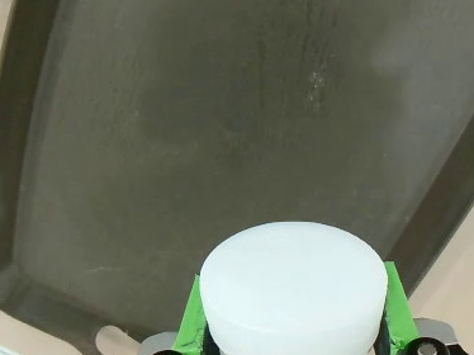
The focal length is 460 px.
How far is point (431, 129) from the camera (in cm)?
26.6
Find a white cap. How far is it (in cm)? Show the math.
Location: (292, 289)
Edges: (202, 299), (384, 299)
Size in the image = 384 - 202 = 182 px
Physical size: about 4.9 cm
Distance from the camera = focal length * physical size / size in the image = 460 * 4.9 / 182 = 12.4 cm
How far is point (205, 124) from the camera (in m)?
0.263
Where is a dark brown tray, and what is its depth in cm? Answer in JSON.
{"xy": [241, 53], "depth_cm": 24.5}
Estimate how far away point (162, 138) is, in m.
0.266
